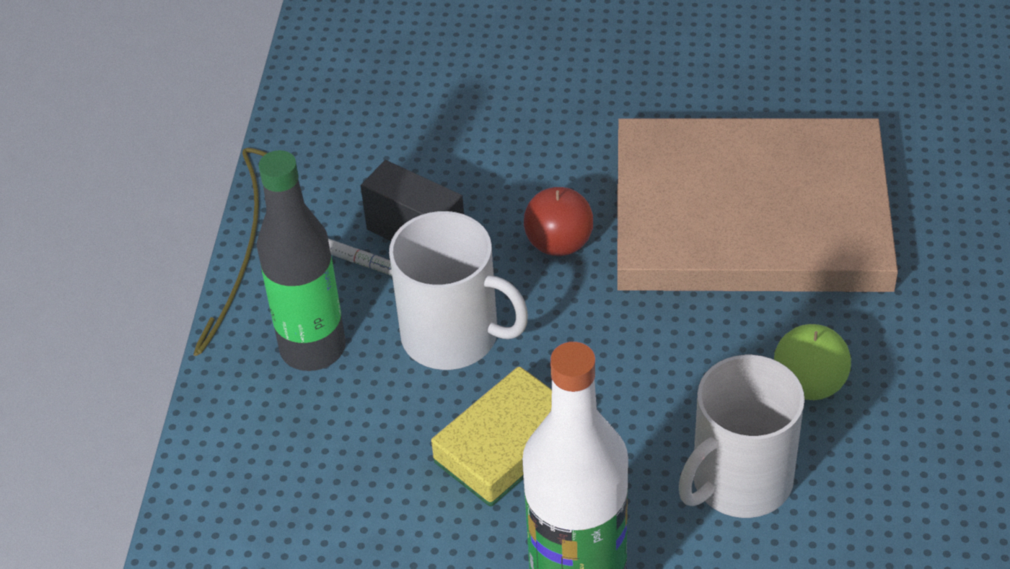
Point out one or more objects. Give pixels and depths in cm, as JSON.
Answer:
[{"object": "sponge", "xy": [493, 436], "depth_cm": 154.3}]

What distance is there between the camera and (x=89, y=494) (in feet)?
8.335

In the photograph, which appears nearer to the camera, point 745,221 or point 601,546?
point 601,546

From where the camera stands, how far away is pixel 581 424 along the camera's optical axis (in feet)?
4.209

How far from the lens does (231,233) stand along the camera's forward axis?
68.95 inches

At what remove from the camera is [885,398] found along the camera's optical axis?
1592 mm

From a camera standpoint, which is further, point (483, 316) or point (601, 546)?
point (483, 316)

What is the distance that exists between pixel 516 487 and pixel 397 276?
0.669 ft

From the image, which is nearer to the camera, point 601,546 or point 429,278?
point 601,546

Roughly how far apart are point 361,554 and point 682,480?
271mm

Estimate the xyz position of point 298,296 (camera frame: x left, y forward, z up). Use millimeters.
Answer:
(174, 1562, -10)

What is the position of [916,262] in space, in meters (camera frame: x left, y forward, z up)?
(-0.376, 1.691, 0.020)

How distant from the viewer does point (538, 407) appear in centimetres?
156.1

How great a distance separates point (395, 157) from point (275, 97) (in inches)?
6.04

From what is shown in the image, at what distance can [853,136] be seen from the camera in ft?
5.768

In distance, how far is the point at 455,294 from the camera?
1.559m

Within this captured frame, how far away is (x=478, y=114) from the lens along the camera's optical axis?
1842mm

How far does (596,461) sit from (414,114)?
636mm
